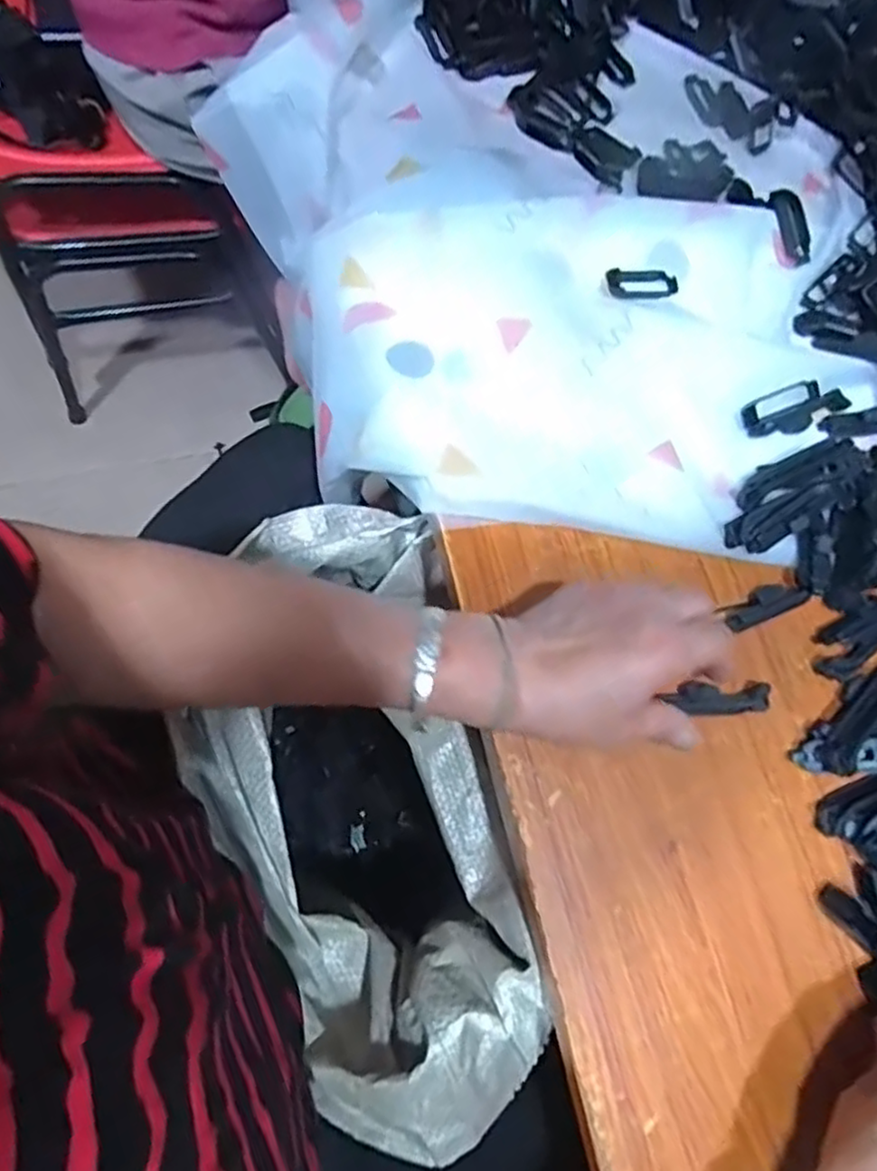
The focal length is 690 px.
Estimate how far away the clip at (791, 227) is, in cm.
50.6
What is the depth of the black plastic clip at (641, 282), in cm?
48.1
